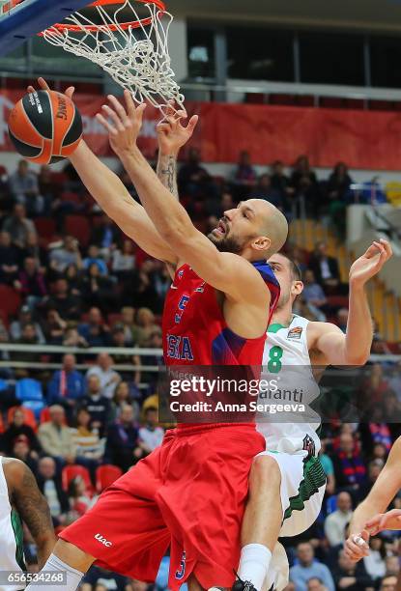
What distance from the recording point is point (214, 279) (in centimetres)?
909

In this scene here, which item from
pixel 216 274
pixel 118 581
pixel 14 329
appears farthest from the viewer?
pixel 14 329

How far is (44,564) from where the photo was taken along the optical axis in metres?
9.80

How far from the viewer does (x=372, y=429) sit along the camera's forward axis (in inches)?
998

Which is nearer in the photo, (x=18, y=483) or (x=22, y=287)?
(x=18, y=483)

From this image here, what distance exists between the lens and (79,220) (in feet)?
99.1

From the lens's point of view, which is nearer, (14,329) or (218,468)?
(218,468)

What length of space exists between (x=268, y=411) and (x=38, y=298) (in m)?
15.9

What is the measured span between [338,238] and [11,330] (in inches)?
409

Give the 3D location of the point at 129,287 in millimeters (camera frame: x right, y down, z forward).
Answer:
(-1010, -118, 27893)

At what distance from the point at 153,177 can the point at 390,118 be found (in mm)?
27876

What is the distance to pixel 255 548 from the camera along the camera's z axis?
9.10 meters

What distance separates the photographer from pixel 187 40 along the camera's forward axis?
122ft

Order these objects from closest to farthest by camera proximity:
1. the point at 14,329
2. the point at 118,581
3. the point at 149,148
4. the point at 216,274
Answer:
the point at 216,274
the point at 118,581
the point at 14,329
the point at 149,148

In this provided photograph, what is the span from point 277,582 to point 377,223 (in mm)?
24084

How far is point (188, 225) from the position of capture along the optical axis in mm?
9035

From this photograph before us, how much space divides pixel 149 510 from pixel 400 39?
101ft

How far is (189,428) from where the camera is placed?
9.65 metres

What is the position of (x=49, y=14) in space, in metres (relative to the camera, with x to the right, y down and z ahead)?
(-0.77, -1.44, 9.98)

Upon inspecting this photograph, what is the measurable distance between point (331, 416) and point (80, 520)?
624 inches

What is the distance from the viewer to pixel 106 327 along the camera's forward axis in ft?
84.5

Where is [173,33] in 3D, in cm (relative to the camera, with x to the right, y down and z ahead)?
(-50, -489, 3630)
